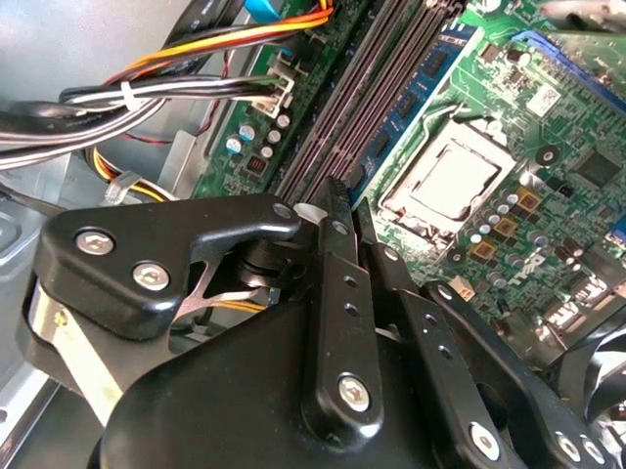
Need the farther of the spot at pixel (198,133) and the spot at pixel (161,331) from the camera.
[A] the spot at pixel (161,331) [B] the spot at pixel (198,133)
[B] the spot at pixel (198,133)
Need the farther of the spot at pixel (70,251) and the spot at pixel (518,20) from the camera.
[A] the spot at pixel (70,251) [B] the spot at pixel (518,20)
[B] the spot at pixel (518,20)
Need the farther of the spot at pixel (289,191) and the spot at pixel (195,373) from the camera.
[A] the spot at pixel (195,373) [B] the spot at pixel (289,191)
[B] the spot at pixel (289,191)
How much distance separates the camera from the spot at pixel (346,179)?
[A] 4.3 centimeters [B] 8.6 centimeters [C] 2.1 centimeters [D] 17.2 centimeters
[D] 17.2 centimeters
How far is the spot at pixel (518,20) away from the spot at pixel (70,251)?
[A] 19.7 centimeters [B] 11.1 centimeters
[A] 19.7 centimeters
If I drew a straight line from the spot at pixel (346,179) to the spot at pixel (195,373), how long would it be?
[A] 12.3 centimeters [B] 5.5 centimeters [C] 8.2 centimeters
[A] 12.3 centimeters
